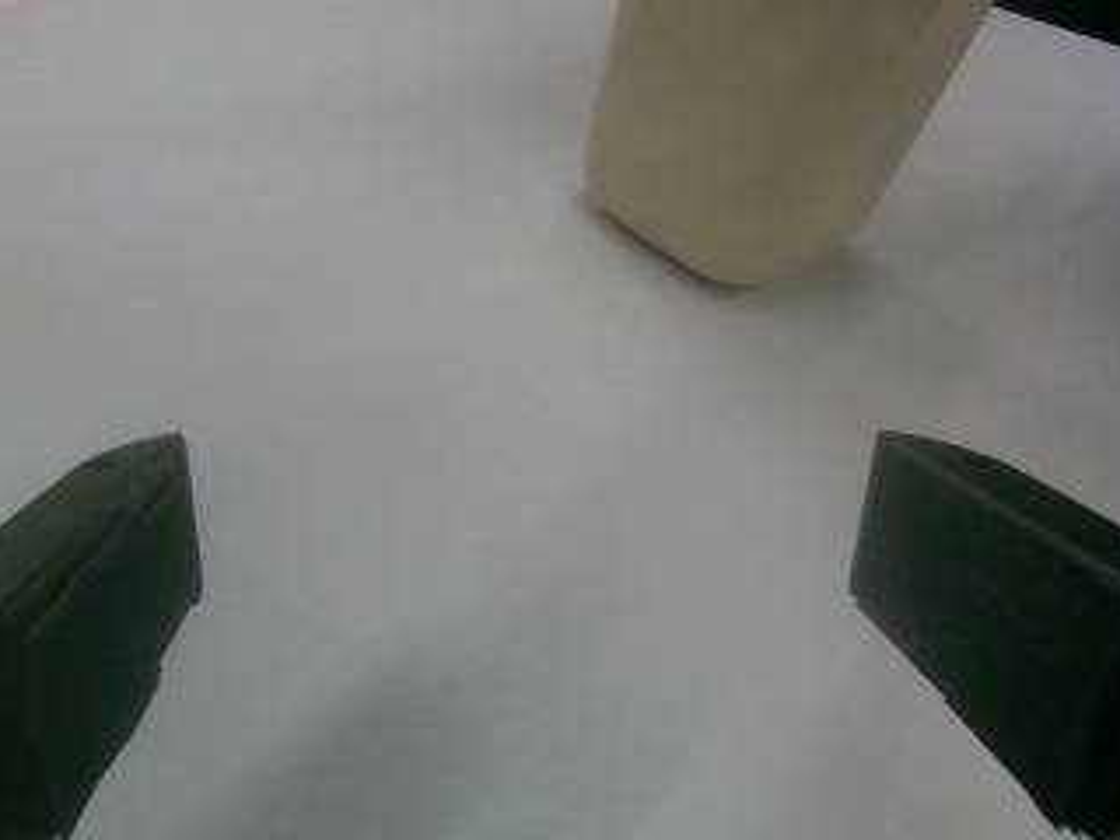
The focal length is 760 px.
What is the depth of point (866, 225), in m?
0.282
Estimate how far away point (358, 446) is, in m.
0.184
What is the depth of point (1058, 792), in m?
0.063
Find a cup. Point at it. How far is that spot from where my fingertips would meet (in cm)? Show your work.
Where the fingertips would meet: at (516, 471), depth ≈ 11.4 cm
Cup: at (768, 131), depth ≈ 19.9 cm
Ahead = object depth - fingertip depth = 19.9 - 11.4 = 8.5 cm
Right of the fingertips ≈ 7.4 cm
Down from the fingertips ≈ -8.4 cm
Straight-line distance = sqrt(ahead^2 + right^2 + down^2) = sqrt(8.5^2 + 7.4^2 + (-8.4)^2) = 14.1 cm
